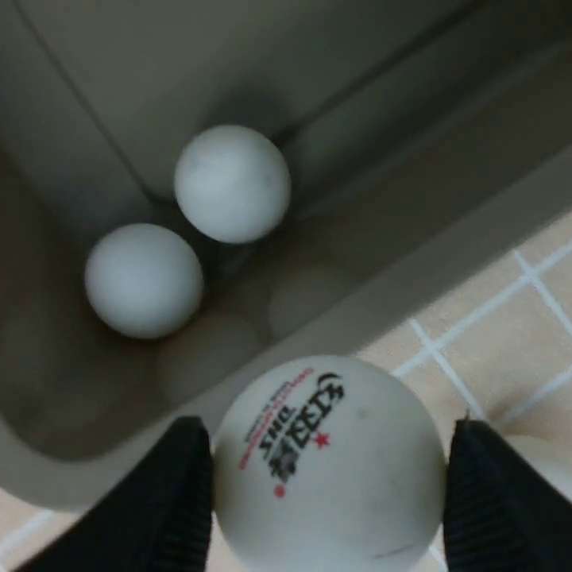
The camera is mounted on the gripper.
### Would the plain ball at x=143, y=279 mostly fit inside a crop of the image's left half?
yes

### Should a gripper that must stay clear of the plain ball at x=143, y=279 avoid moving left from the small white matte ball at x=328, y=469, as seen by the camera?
yes

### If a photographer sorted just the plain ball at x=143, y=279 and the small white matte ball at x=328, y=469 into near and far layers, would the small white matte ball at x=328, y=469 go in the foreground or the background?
the foreground

